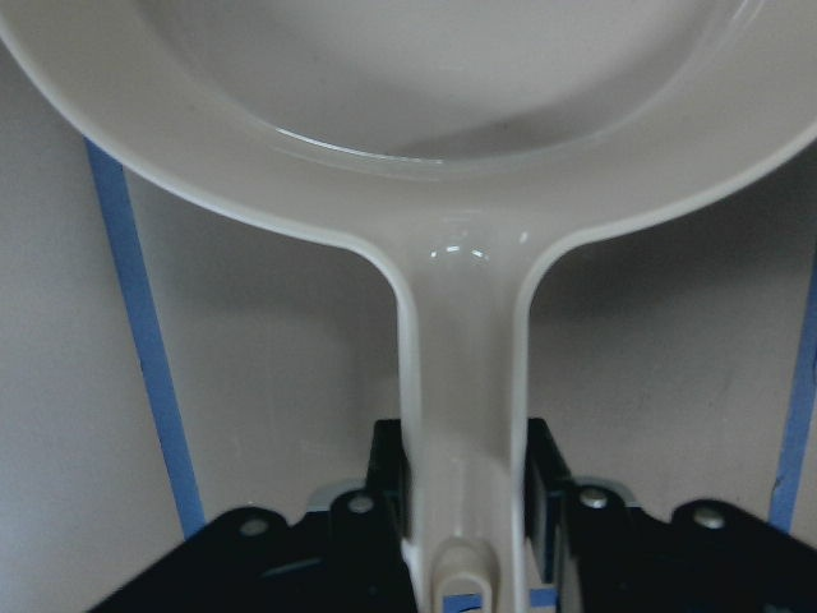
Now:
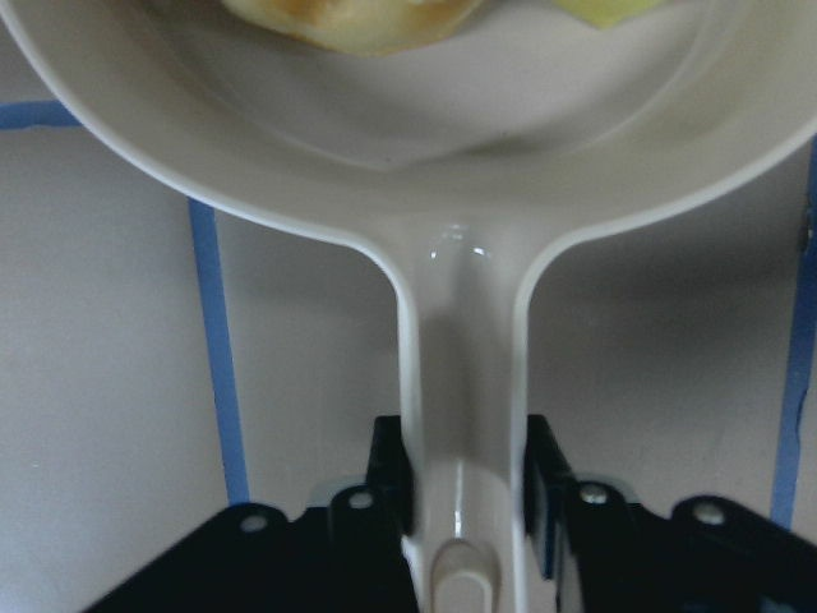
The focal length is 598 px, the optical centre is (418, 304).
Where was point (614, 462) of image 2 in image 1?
[611, 411]
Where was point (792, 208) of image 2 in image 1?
out of view
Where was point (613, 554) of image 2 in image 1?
on the gripper
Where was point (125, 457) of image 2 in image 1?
[42, 436]
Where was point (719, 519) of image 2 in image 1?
on the gripper
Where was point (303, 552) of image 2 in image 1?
on the gripper
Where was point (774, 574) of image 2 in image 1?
on the gripper
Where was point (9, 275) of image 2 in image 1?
out of view
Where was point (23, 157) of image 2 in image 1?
out of view
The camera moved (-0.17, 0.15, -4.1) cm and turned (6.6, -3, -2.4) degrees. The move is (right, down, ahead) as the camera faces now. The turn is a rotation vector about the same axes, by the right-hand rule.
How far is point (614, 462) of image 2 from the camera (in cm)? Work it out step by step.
Match in image 1: (611, 411)
Lens distortion: small
Corrected for the turn = (611, 411) rotated by (-6.6, 3, 2.4) degrees = (646, 496)
Parallax in y = 496 − 462 = 34 px
Pixels from centre = 496 − 304 = 192 px
Depth = (focal length × move down − pixels from centre × move ahead) ÷ parallax = (598 × 0.15 − 192 × (-4.1)) ÷ 34 = (89.7 − (-787.2)) ÷ 34 = 876.9 ÷ 34 = 25.8 cm
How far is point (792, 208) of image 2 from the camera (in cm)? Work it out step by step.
Match in image 1: out of view, so can't triangulate
Depth by eye ≈ 23.1 cm
